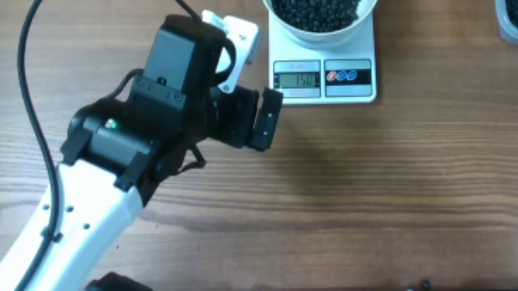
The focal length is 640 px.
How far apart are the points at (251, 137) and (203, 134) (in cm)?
7.9
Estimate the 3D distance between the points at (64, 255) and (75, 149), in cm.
8.2
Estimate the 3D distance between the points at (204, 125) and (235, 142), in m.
0.067
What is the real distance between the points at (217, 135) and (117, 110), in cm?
17.3
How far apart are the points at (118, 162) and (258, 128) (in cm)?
21.5
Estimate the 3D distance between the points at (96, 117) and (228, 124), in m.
0.184
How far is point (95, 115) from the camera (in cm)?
51.2
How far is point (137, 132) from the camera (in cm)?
50.7
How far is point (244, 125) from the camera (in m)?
0.668
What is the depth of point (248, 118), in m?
0.666
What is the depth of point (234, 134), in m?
0.673
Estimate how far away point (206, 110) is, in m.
0.618
